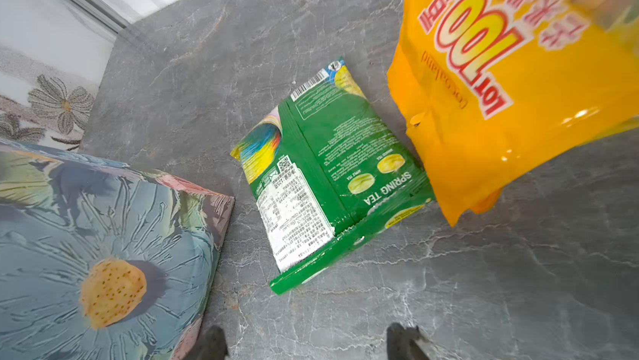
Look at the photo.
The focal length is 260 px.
Seen in the photo, is the green packet @ (337,180) positioned left or right of the orange chip packet @ (512,81)?
left
If the orange chip packet @ (512,81) is the reference, is the green packet @ (337,180) farther from the camera or closer?
farther
Looking at the frame, which way is the green packet @ (337,180) from the orange chip packet @ (512,81), up or down?
down
